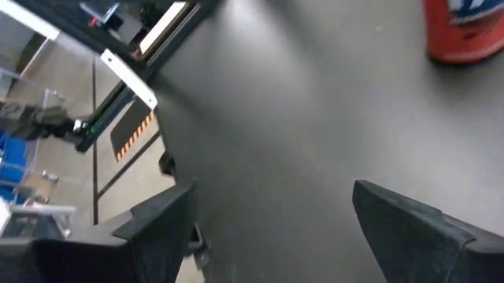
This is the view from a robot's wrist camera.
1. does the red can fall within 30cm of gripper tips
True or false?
True
